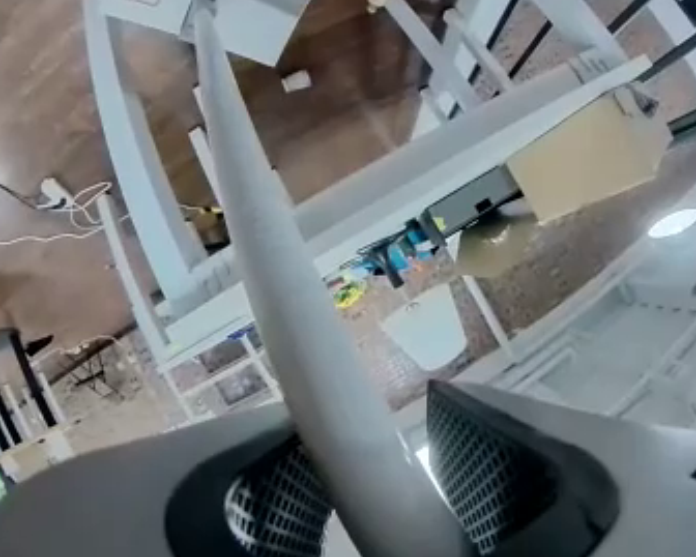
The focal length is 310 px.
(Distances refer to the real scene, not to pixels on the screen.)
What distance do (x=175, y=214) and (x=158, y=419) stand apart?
496.9 centimetres

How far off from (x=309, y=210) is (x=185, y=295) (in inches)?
7.62

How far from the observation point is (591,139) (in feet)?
1.095

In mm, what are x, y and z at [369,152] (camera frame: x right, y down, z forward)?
(150, -952, 2236)

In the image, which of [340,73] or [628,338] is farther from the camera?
[628,338]

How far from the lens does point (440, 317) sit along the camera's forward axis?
0.818m

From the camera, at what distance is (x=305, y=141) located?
5.241 feet

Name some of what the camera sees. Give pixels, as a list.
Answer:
- handle [264,241]

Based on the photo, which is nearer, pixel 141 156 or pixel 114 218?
pixel 141 156

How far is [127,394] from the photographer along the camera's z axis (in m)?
4.107

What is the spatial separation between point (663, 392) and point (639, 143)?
3.125m

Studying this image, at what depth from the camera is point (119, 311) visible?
2710 millimetres

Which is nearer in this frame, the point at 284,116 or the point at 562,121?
the point at 562,121

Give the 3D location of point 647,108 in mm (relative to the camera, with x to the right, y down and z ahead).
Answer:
(466, -254, 311)

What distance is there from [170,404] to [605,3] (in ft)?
28.006

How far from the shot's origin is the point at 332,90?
125.5 centimetres

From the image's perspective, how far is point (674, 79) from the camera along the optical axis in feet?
8.411

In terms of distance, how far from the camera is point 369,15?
2.887ft
